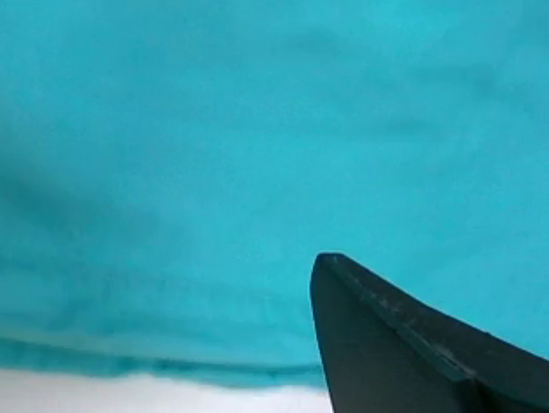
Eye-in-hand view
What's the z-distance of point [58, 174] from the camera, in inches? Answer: 8.7 in.
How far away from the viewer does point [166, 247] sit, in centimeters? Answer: 24.5 cm.
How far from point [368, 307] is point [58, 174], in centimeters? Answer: 14.0 cm.
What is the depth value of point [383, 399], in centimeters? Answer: 10.7 cm.
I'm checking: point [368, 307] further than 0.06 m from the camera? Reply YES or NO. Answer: YES.
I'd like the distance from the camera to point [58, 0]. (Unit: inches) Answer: 8.3 in.
